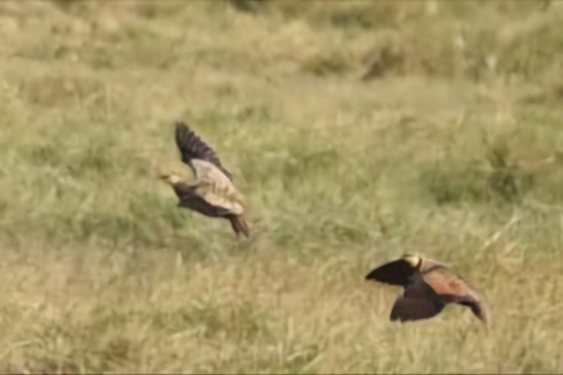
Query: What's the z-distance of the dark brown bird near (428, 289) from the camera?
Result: 77.6 in
